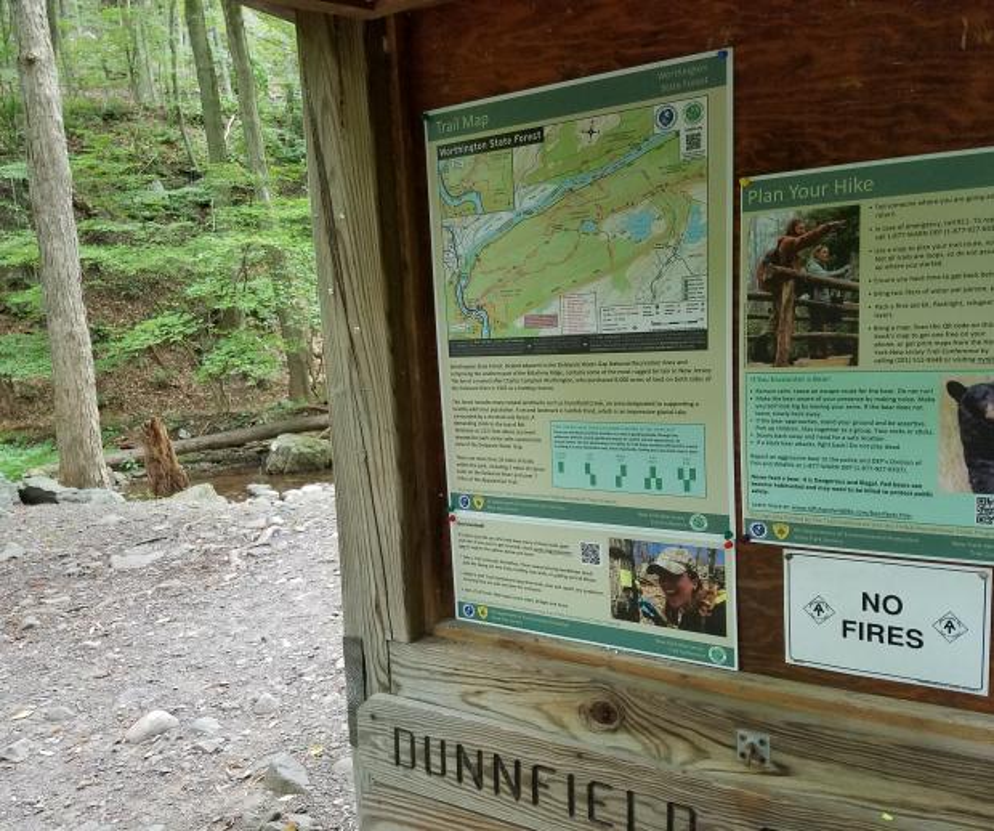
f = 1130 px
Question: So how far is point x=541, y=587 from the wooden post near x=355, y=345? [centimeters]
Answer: 54

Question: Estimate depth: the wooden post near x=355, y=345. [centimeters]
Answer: 201

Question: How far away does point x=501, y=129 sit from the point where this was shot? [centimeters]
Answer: 186

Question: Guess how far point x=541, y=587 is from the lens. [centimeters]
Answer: 192

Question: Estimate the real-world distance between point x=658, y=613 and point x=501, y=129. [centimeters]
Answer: 83

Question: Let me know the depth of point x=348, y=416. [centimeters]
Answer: 204

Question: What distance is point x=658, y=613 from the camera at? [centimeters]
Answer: 181

